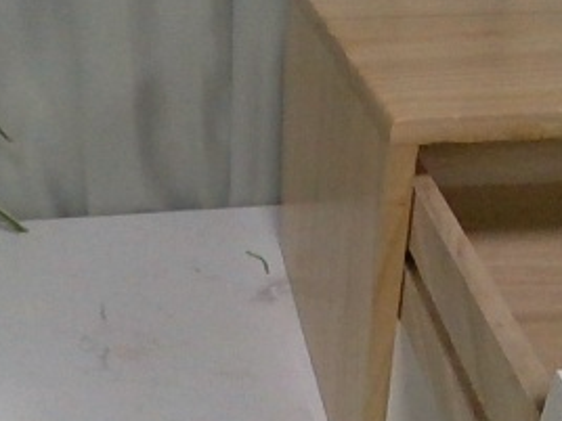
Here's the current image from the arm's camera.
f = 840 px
The camera sees the spot at (x=124, y=122) at a depth of 63.5cm.
Between the spot at (x=105, y=160) and the spot at (x=409, y=254), the one closer to the camera is the spot at (x=409, y=254).
From where the picture was taken, the spot at (x=388, y=130) is about 32.6cm away.
From the spot at (x=439, y=118) to the spot at (x=105, y=160) it is 37.7cm.
Of the spot at (x=185, y=61) and the spot at (x=439, y=118), the more distant from the viewpoint is the spot at (x=185, y=61).
Between the spot at (x=235, y=233) and the spot at (x=388, y=130), the distance is 34.6cm.
The distance between the lens and the spot at (x=235, y=233) is 66.0cm.
The straight-line distance between the spot at (x=185, y=61) and the spot at (x=409, y=254) is 32.1cm.
